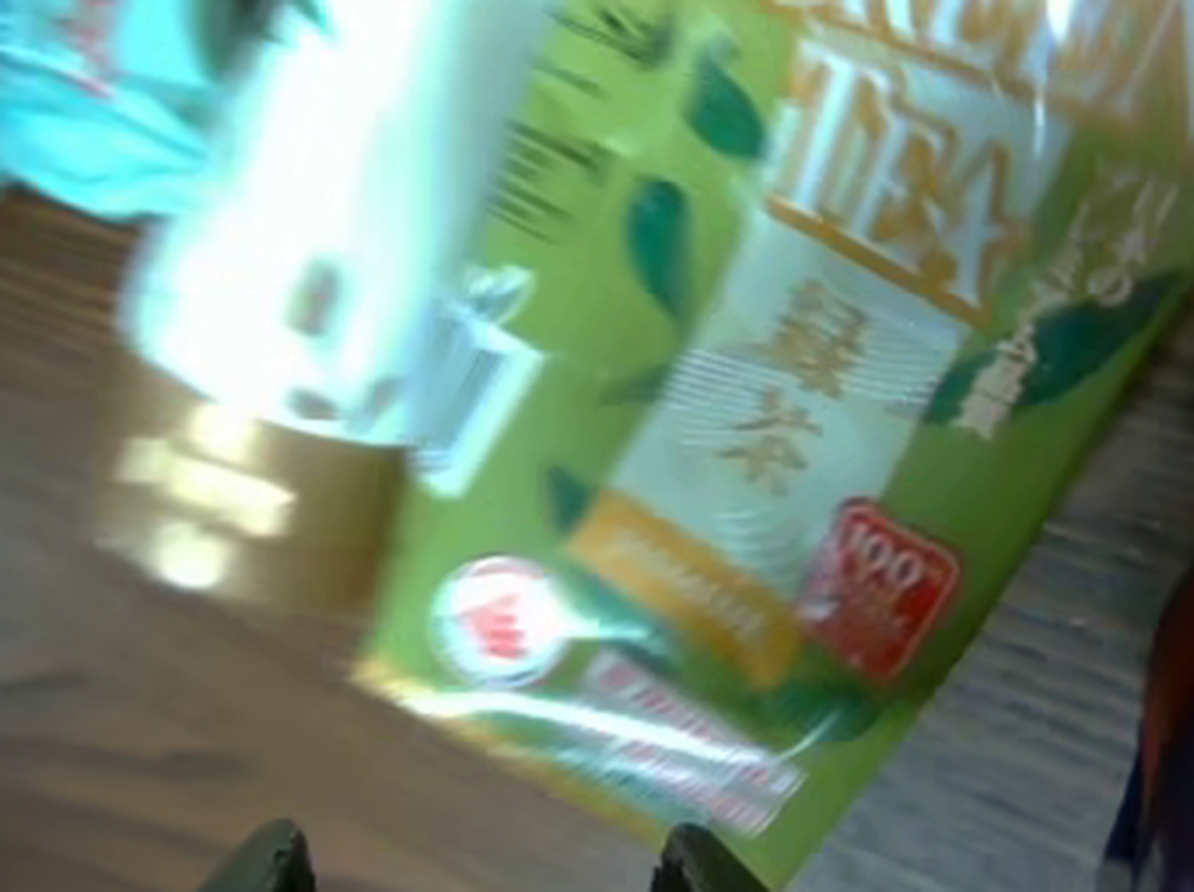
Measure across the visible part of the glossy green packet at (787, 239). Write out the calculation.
Actual size ≈ 6.7 cm
Opposite edges: (521, 120), (1118, 387)
Apparent size = √((1118 - 521)² + (387 - 120)²) = 654 px
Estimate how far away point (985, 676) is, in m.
0.148
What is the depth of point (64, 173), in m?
0.188
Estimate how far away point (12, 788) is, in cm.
26.5
